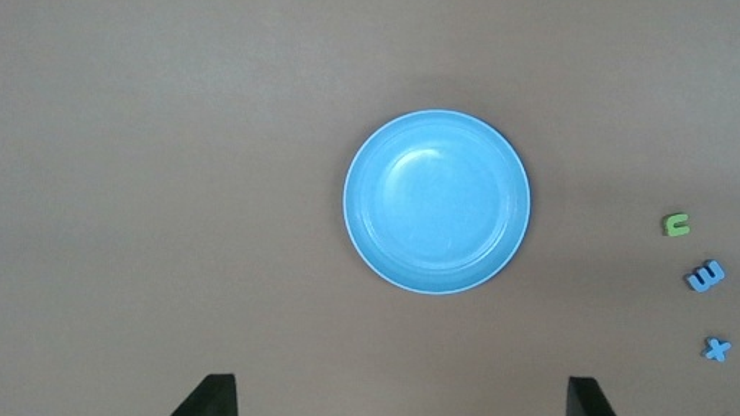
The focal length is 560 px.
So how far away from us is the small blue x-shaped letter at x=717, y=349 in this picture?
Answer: ~25.0 in
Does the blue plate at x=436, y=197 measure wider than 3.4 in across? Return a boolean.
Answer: true
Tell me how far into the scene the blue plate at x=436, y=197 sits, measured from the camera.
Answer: ~24.3 in
